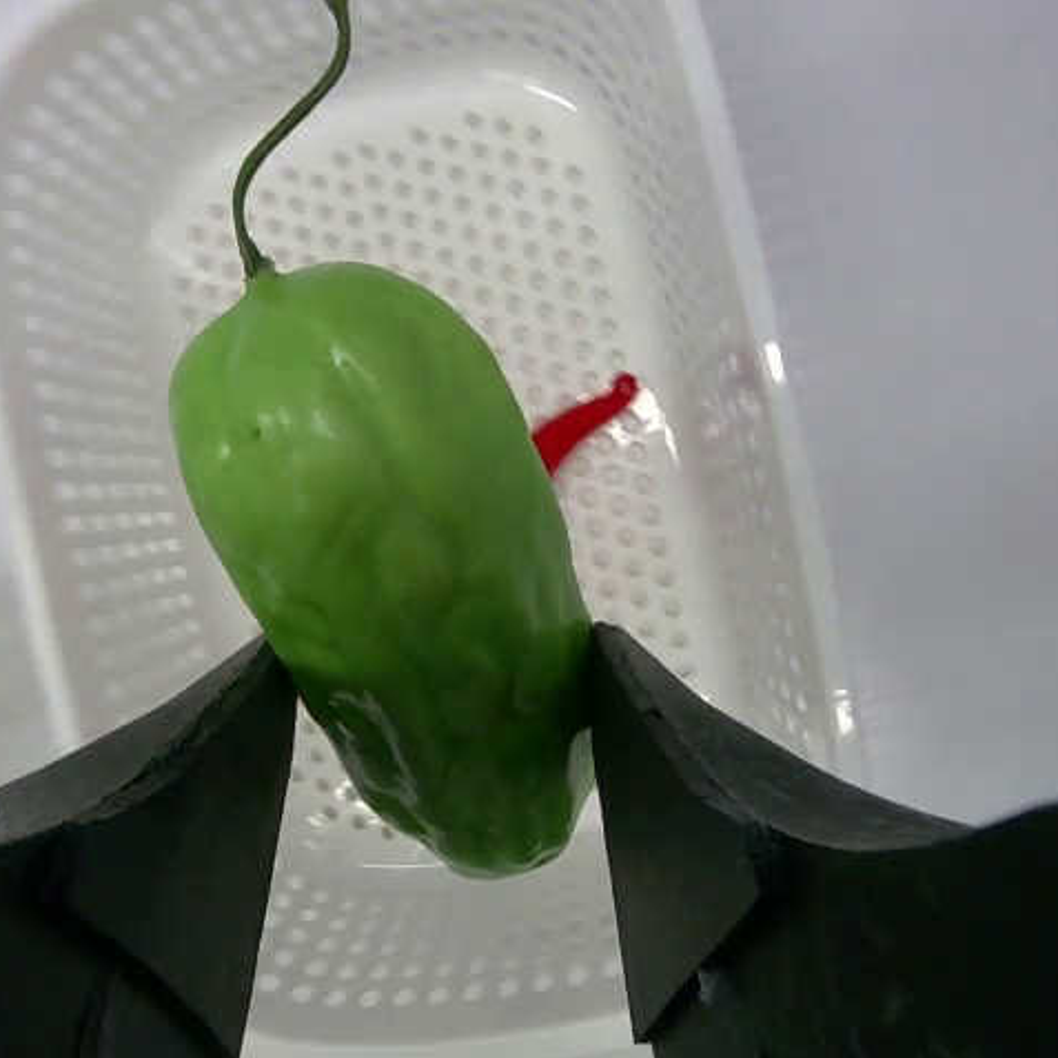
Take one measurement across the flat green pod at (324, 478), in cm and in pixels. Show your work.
Real span: about 4.6 cm
Opposite edges: (205, 530), (515, 397)
Span in pixels = sqrt((515 - 205)^2 + (530 - 397)^2) = 337 px
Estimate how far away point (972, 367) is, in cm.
31.2
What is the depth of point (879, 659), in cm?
32.1
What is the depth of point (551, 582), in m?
0.128
